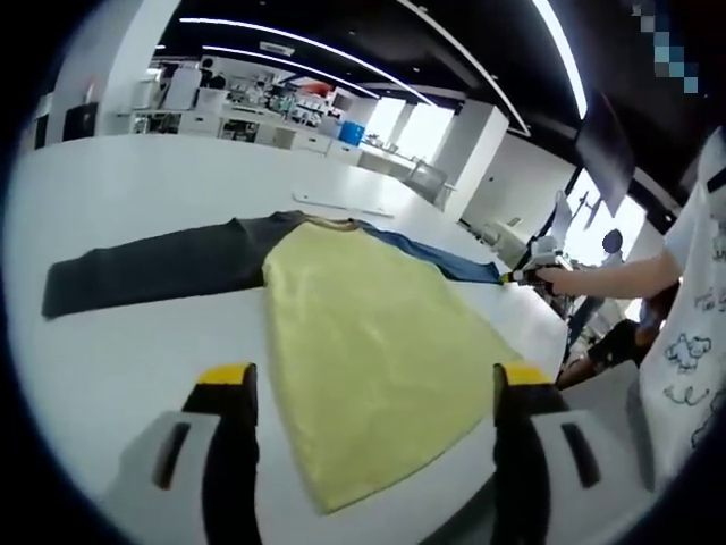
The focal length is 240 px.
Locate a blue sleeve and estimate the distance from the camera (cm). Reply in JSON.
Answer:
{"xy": [442, 256], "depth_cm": 57.5}

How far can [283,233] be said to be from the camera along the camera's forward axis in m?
0.353

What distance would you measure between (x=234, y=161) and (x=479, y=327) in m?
0.740

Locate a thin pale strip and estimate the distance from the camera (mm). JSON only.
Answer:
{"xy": [346, 208], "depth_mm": 578}

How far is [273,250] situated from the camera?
30.7cm

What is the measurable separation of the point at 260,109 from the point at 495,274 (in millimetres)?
5455

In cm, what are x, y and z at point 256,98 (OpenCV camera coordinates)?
(-283.1, -407.1, 424.9)

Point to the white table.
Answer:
[125,182]

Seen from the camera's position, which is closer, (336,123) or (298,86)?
(336,123)

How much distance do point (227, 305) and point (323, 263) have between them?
15.4 cm

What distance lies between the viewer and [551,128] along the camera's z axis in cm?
298.5

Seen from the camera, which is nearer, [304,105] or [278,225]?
[278,225]

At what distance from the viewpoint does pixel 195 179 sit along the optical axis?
389mm

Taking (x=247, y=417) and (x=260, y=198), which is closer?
(x=247, y=417)

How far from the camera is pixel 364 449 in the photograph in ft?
0.486

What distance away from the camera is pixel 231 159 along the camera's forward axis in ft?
1.881

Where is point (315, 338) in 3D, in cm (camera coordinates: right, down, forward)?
(-5.6, 7.2, 22.3)

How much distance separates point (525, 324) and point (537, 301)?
25.3 centimetres

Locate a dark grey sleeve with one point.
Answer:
[148,267]

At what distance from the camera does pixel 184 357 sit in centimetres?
14.2

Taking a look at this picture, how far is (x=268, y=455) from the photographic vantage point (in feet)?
0.378
